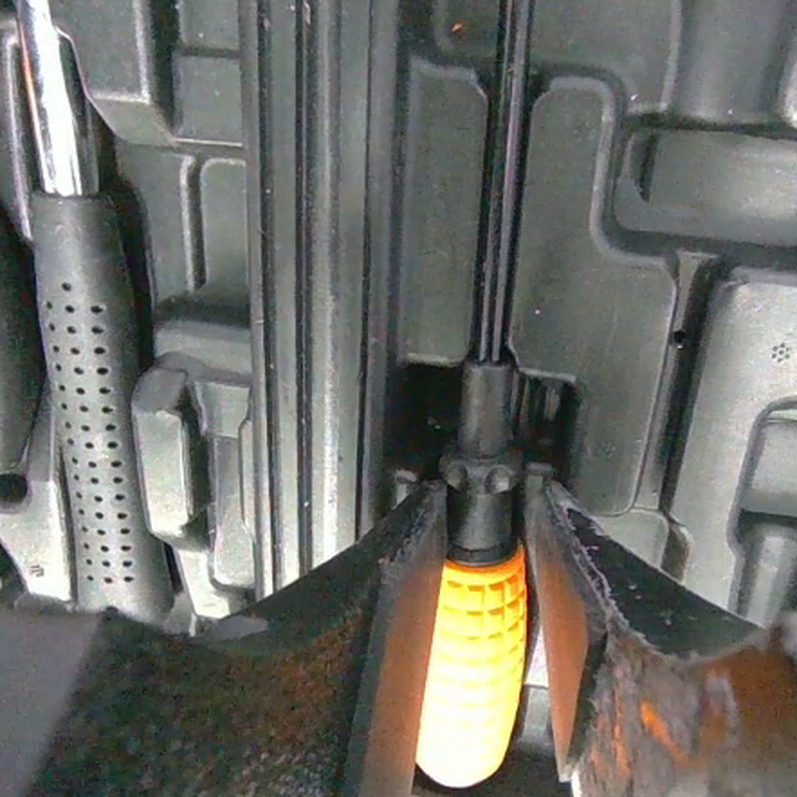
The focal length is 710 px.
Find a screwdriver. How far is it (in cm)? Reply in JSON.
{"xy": [83, 294], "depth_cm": 12.9}
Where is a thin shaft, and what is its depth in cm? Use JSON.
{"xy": [505, 116], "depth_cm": 11.2}
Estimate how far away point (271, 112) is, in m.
0.11
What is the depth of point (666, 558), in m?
0.14
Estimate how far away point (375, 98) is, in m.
0.11
